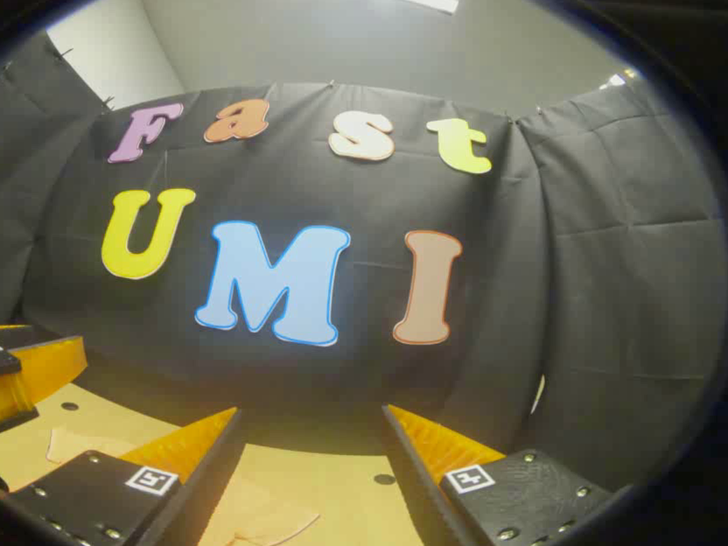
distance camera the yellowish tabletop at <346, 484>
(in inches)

About 17.2 inches.

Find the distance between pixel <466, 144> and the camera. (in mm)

About 719 millimeters.

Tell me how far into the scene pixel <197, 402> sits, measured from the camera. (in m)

About 0.516 meters.

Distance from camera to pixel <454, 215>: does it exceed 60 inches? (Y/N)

N.

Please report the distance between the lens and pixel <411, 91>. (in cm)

About 79.5 centimeters.

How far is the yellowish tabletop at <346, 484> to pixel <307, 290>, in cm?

About 50.7 centimeters.

